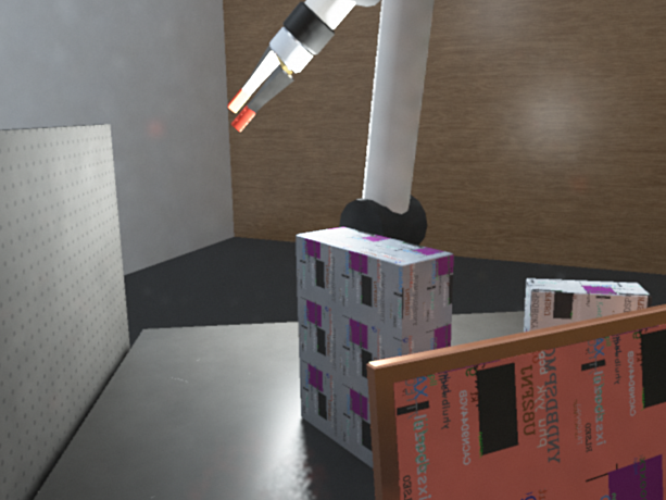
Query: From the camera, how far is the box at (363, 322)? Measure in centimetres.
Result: 51.4 cm or so.
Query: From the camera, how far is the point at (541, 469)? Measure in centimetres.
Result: 29.6 cm or so.
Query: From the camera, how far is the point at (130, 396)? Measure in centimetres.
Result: 68.4 cm or so.
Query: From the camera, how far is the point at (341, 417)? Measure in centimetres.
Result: 56.6 cm or so.
